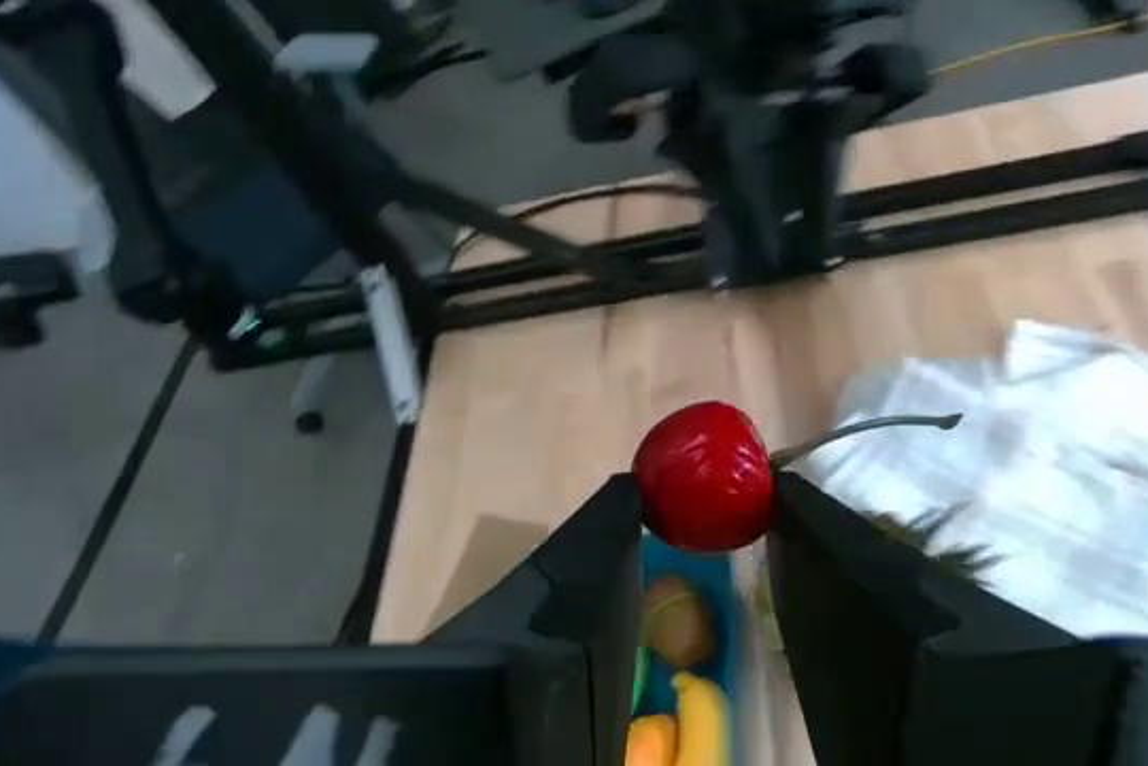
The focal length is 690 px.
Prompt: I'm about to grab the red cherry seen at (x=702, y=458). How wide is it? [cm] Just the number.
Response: 1.9

